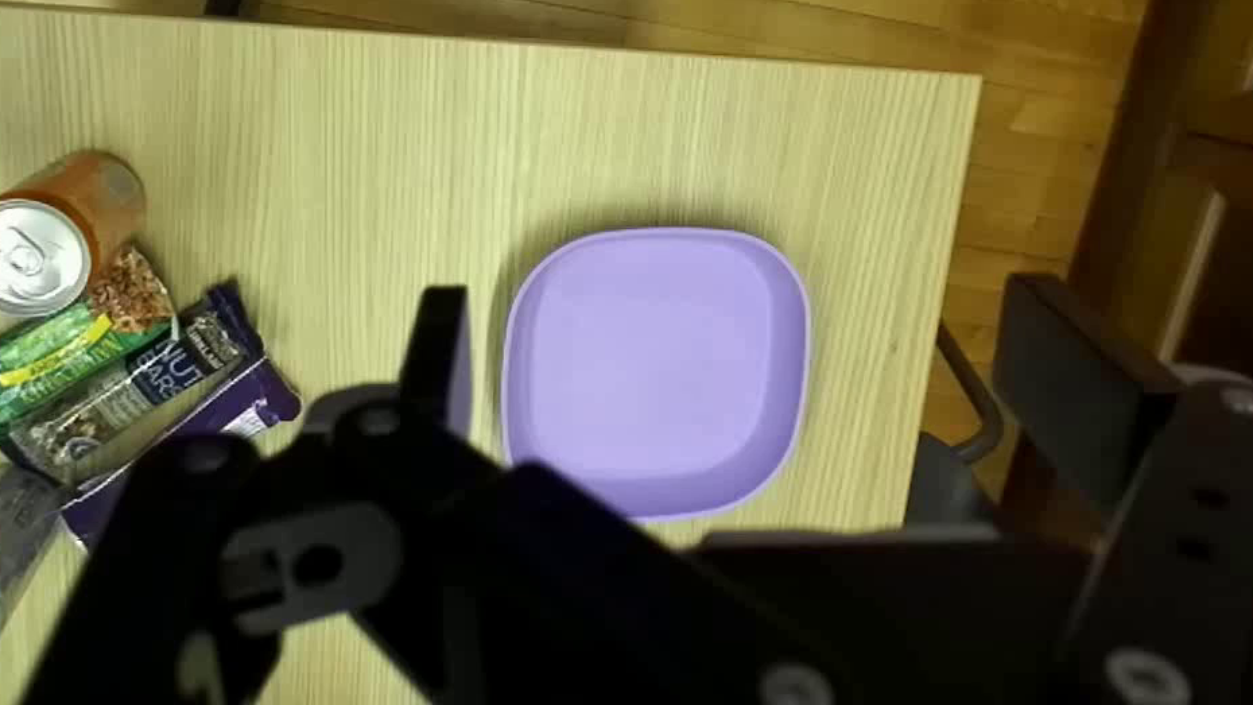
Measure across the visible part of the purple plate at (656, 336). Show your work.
Actual size ≈ 18.6 cm
Opposite edges: (504, 361), (804, 383)
Size in the image = sqrt((804 - 504)^2 + (383 - 361)^2) = 301 px
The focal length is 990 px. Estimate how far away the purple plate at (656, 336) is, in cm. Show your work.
Distance from the camera = focal length * actual size / size in the image = 990 * 18.6 / 301 = 61.2 cm
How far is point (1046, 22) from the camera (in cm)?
148.9
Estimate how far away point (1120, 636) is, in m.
0.07
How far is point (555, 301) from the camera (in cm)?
58.5
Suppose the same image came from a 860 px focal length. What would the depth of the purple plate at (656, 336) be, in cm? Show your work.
Distance from the camera = focal length * actual size / size in the image = 860 * 18.6 / 301 = 53.1 cm
